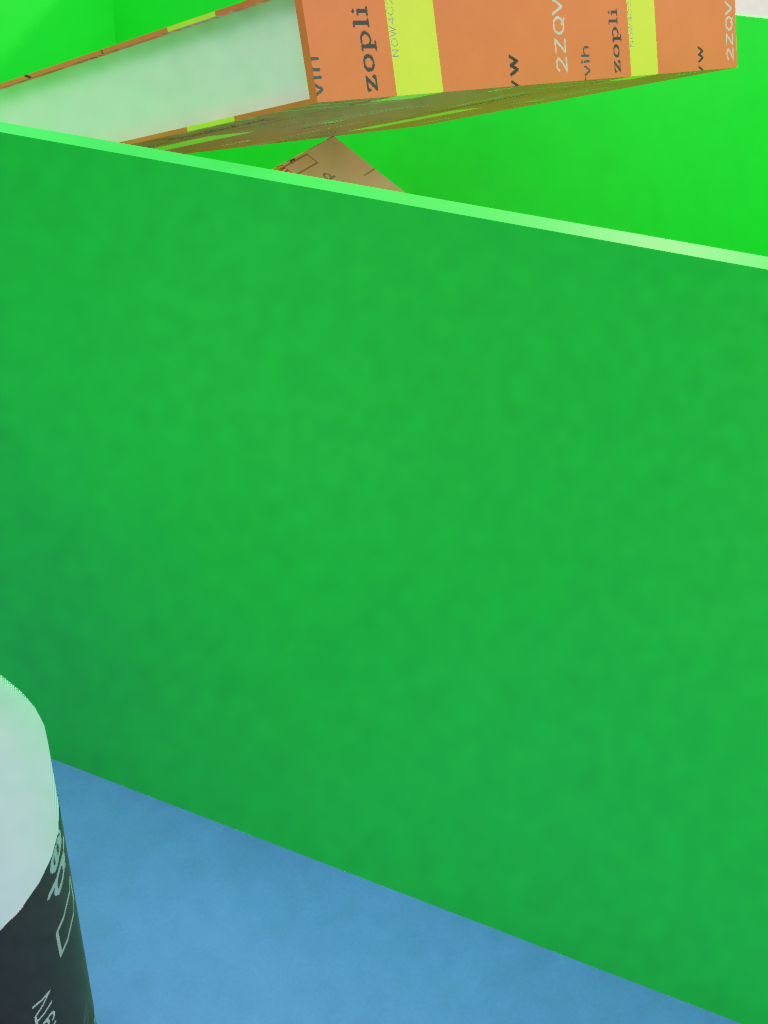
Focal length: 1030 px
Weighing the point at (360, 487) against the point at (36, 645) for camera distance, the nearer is the point at (360, 487).
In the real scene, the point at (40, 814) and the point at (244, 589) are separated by 8 centimeters, point to point.
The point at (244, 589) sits 22 centimeters from the camera.
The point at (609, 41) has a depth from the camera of 28 centimeters.
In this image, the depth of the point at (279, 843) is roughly 27 centimeters.
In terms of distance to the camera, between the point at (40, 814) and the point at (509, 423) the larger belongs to the point at (509, 423).
